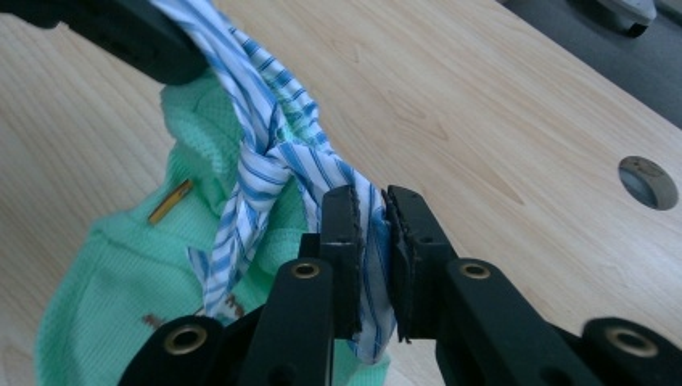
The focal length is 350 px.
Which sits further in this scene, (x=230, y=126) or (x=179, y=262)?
(x=179, y=262)

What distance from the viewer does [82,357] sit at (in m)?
0.17

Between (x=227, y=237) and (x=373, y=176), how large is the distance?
15.5 cm

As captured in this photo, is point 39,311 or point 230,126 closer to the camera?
point 230,126

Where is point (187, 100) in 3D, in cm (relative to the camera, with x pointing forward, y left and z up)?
(11.7, 5.1, 3.1)

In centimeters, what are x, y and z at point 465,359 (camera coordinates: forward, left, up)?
(6.2, -2.2, -3.0)

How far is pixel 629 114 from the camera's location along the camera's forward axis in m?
0.31

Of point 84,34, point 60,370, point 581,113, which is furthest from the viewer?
point 581,113

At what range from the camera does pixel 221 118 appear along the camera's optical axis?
117 mm

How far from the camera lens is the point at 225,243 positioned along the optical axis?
3.91 inches

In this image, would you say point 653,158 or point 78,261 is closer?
point 78,261

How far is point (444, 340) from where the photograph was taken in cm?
7.2

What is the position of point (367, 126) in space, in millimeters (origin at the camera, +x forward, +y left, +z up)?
(261, -20, 50)

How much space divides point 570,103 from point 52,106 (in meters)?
0.40

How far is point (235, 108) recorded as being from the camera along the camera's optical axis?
9.5cm

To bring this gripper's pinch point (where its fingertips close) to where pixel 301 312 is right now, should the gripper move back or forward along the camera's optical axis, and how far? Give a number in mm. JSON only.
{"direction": "back", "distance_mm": 56}

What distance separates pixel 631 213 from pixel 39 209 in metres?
0.40

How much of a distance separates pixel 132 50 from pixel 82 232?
14.7 centimetres

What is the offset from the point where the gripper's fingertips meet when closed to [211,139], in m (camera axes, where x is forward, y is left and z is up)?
(0.009, 0.053, 0.025)

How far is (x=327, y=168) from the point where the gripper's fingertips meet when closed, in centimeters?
2.8

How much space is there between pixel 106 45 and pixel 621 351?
14.7cm

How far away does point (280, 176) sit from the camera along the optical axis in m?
0.10

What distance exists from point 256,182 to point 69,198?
0.575 feet

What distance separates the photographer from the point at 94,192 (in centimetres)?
20.8

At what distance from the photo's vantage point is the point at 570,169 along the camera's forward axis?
270 mm

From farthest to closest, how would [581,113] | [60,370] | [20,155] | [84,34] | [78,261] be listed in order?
[581,113] → [20,155] → [78,261] → [60,370] → [84,34]

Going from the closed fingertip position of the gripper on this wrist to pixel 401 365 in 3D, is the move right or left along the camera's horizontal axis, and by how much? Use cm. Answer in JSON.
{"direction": "right", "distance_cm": 2.4}
